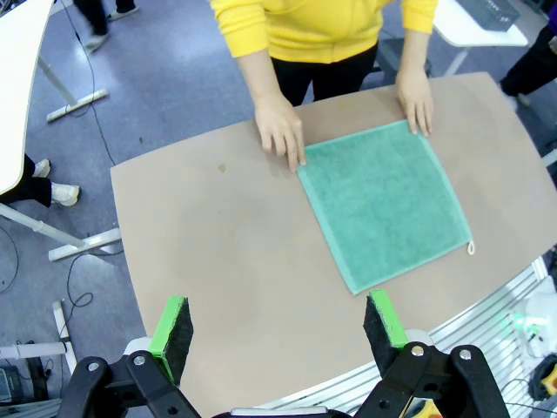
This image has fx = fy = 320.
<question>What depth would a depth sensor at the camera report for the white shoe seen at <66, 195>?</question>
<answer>147.1 centimetres.</answer>
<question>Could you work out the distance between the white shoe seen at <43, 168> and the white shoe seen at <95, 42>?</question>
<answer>107.3 centimetres.</answer>
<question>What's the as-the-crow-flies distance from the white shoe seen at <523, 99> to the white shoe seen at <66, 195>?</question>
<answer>327.6 centimetres.</answer>
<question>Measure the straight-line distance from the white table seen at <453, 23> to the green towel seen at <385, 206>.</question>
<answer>87.1 centimetres.</answer>
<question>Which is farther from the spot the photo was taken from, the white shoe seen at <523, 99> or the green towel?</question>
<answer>The white shoe.</answer>
